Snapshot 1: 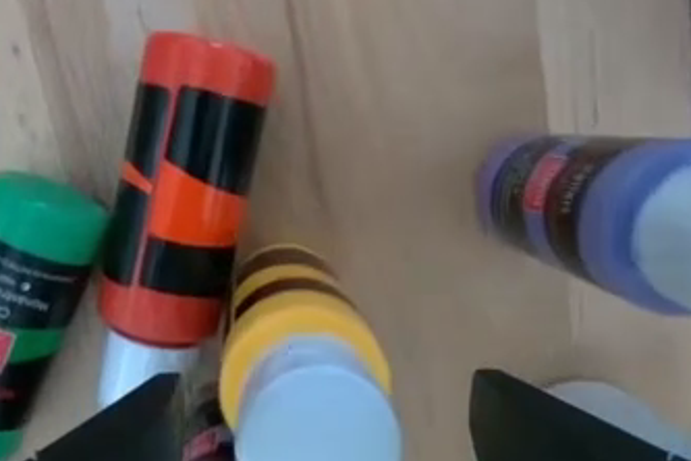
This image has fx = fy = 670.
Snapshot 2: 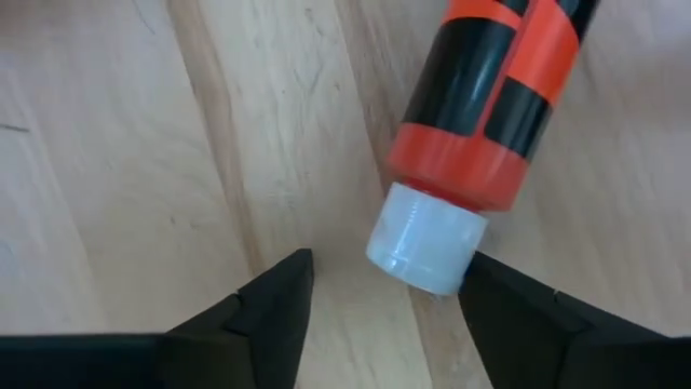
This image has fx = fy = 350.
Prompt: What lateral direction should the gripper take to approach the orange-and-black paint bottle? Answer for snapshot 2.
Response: Right

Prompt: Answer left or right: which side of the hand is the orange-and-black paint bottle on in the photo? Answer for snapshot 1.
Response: Left

